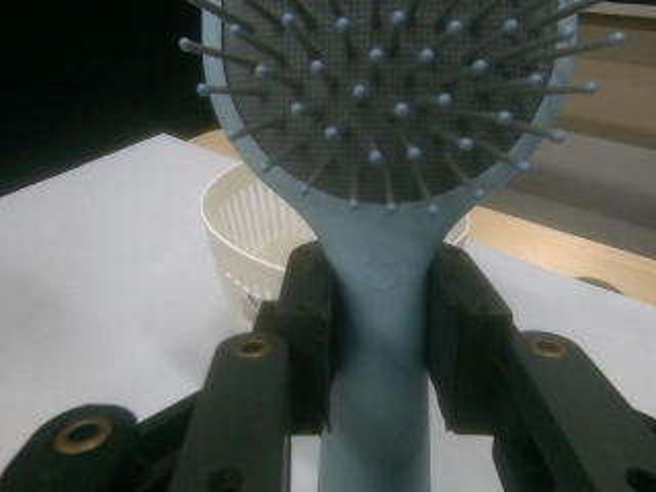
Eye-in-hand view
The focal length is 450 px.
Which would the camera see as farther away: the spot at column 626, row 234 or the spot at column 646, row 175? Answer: spot at column 646, row 175
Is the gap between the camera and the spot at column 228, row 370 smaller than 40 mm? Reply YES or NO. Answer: NO.
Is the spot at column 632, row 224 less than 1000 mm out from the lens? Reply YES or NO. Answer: NO.
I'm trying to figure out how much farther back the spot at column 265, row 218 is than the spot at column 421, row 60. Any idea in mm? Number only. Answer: 265
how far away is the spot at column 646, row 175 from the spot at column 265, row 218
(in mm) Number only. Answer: 2228
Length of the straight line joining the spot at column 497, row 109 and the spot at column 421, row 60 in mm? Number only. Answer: 17
